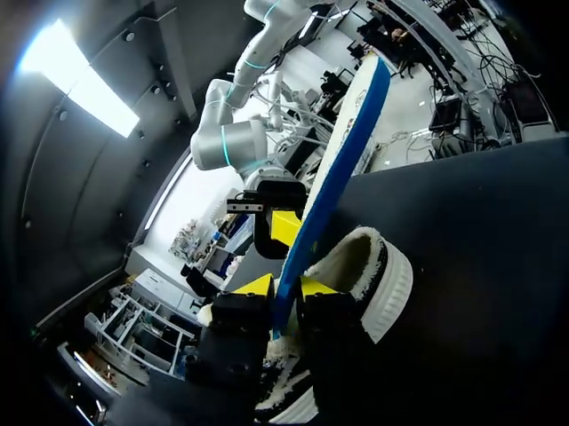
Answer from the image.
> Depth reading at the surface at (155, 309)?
~2.55m
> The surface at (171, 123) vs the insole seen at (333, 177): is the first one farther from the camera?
Yes
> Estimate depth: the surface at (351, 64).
~4.34m
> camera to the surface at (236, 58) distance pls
~3.47m
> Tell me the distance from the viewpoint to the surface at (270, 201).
~0.23m
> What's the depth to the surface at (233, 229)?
~4.33m
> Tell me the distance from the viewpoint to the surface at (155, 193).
~3.65m
